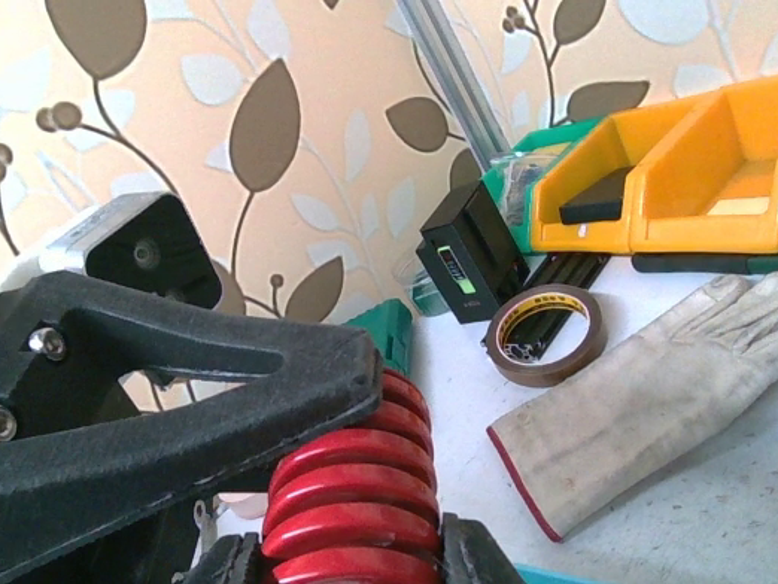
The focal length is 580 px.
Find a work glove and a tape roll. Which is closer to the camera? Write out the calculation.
Work glove: pixel (681, 379), depth ≈ 37.7 cm
Tape roll: pixel (555, 297), depth ≈ 51.7 cm
Depths: 37.7 < 51.7
Closer to the camera: work glove
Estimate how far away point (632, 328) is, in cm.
48.2
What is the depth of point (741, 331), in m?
0.375
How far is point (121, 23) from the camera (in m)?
0.584
